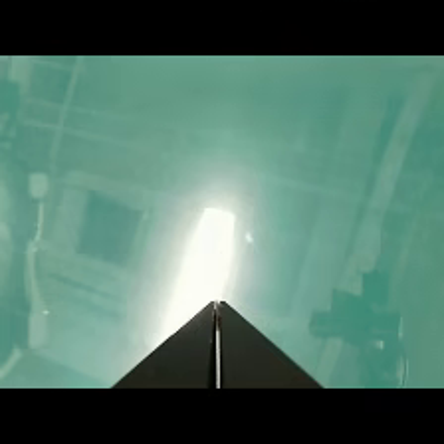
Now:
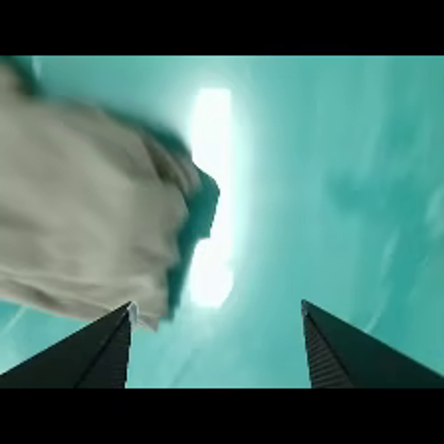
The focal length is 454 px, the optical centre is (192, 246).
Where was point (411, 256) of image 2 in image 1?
out of view
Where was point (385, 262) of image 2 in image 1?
out of view
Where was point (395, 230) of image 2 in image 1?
out of view
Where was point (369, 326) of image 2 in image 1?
out of view
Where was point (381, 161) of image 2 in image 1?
out of view
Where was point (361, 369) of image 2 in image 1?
on the gripper
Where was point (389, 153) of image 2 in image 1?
out of view
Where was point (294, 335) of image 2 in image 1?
out of view
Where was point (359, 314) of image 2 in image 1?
out of view
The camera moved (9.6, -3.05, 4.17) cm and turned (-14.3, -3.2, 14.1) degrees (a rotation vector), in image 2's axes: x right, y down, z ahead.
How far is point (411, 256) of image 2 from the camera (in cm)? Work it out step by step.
Same point in image 1: out of view, so can't triangulate
Depth ~ 32.3 cm
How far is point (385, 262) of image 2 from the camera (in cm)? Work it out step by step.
Same point in image 1: out of view, so can't triangulate
Depth ~ 32.9 cm
